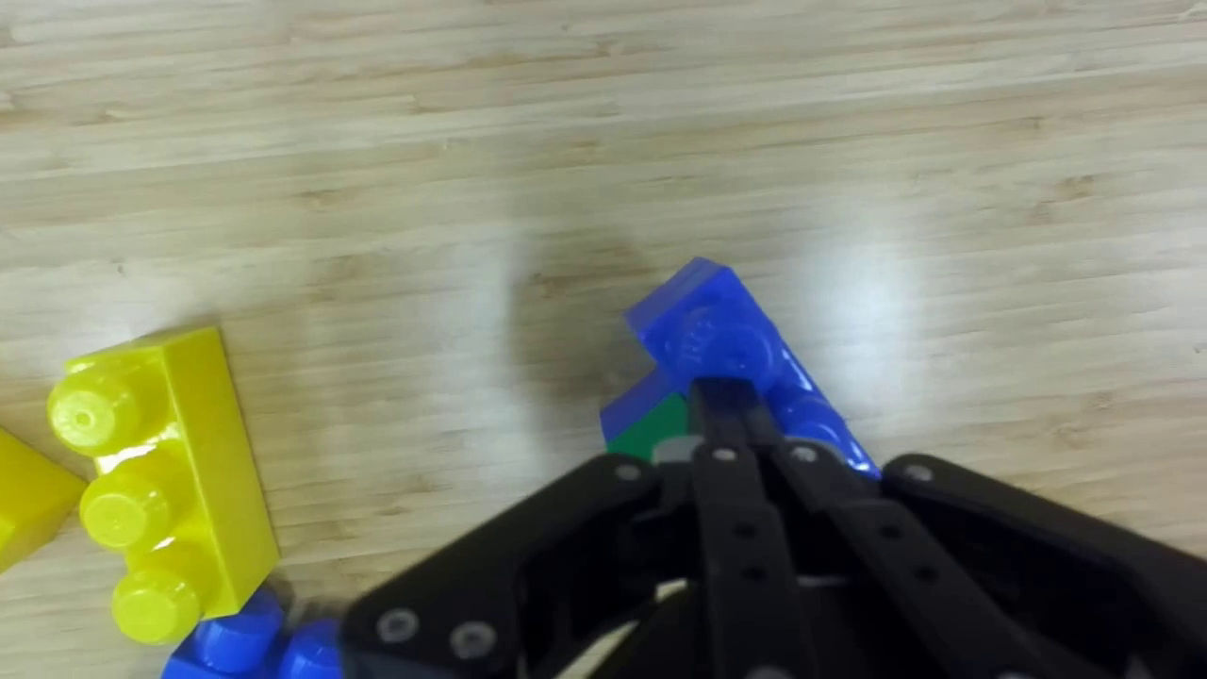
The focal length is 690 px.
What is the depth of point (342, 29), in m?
0.24
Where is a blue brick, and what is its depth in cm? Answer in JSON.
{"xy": [702, 326], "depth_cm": 16.8}
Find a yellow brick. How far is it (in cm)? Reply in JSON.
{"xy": [144, 406], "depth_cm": 21.3}
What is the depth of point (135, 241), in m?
0.24
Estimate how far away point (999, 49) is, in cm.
25.4
